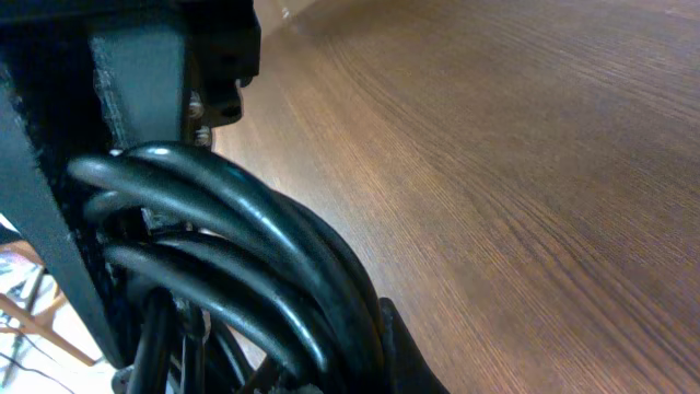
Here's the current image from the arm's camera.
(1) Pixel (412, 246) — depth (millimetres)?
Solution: 333
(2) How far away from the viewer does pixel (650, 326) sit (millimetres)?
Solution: 220
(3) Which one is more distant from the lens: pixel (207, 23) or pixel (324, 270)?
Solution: pixel (207, 23)
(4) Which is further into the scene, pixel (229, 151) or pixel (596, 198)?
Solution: pixel (229, 151)
